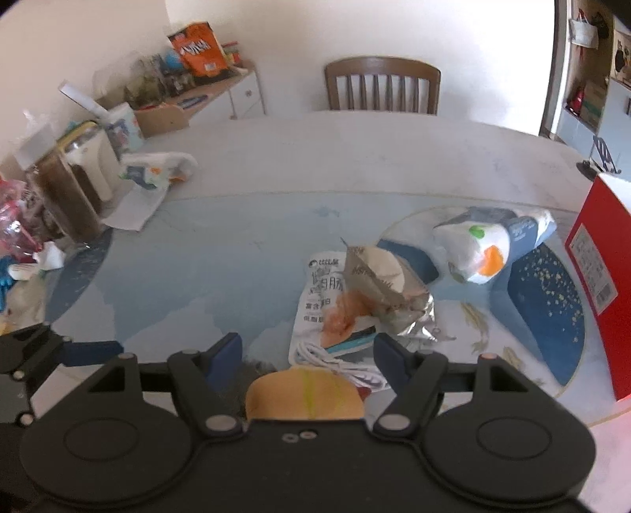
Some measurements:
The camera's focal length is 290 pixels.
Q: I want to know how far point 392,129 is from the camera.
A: 47.7 centimeters
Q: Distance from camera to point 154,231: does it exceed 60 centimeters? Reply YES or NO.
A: NO
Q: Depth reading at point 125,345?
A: 24.9 centimeters
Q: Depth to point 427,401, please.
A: 6.4 centimeters
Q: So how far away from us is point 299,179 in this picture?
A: 39.5 centimeters
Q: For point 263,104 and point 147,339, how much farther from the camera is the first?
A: 90.4 centimeters
